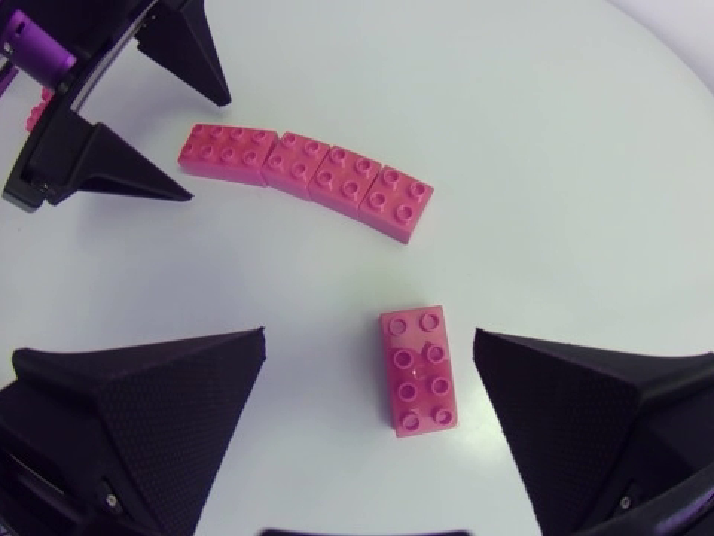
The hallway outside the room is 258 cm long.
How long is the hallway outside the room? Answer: 258 cm
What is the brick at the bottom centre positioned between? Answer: It is between the two dark gripper fingers at the bottom of the view.
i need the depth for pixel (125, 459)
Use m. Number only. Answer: 0.042
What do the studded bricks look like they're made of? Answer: They seem to be made of plastic.
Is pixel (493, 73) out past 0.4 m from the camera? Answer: no
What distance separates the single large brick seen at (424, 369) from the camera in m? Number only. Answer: 0.155
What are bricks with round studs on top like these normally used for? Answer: Building things by snapping them together
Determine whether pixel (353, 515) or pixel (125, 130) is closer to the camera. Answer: pixel (353, 515)
